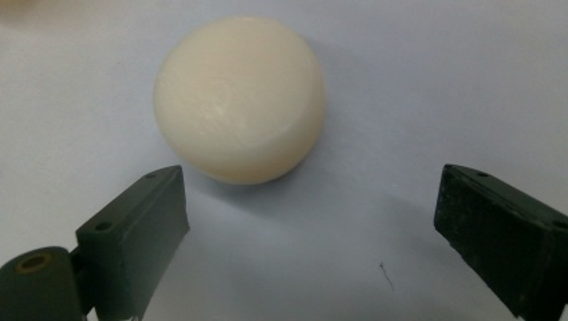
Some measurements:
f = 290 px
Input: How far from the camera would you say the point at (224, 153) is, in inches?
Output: ~3.9 in
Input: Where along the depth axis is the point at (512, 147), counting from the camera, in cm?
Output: ~12.4 cm
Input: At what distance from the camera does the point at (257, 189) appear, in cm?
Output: ~13.2 cm
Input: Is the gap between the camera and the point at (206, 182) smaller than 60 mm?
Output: No
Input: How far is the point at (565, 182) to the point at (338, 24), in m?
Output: ~0.122 m
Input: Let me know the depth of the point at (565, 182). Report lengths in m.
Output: ~0.119 m
